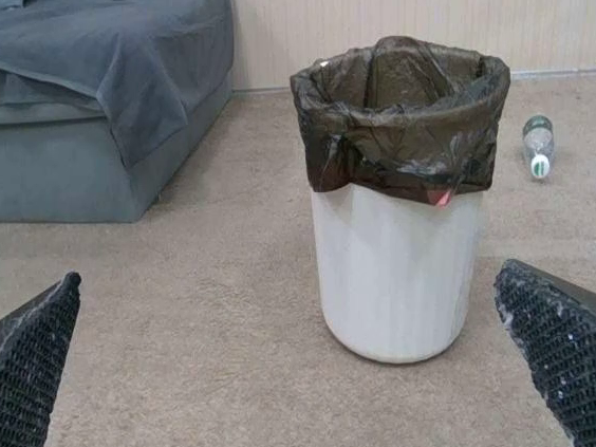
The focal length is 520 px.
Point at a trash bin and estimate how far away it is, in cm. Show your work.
Location: (415, 254)
Edge pixels: (310, 184), (480, 215)
Size in the image = √((480 − 310)² + (215 − 184)²) = 173 px
Actual size ≈ 18.0 cm
Depth = focal length × actual size ÷ size in the image = 520 × 18.0 ÷ 173 = 54.1 cm
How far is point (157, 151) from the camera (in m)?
1.032
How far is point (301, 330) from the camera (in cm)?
62.3
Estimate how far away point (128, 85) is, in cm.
88.5
